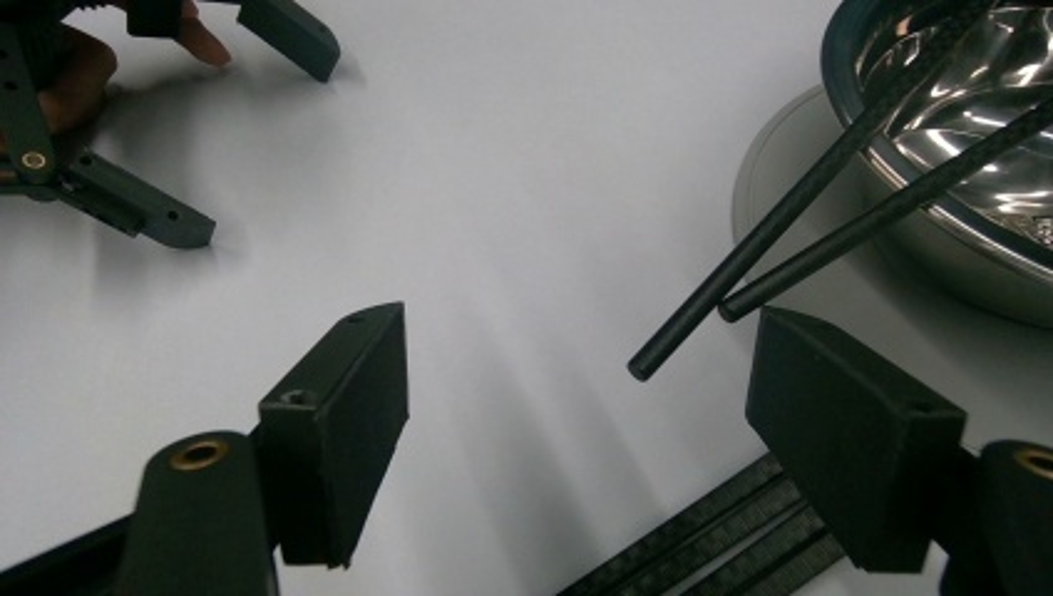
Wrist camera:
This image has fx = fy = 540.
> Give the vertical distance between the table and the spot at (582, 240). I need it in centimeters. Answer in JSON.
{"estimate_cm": 0.0}
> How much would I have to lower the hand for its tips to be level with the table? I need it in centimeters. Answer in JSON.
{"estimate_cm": 4.3}
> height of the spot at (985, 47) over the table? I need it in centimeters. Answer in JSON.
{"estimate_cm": 2.8}
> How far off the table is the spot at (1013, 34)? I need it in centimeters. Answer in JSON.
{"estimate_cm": 3.0}
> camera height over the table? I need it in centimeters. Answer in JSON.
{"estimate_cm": 14.2}
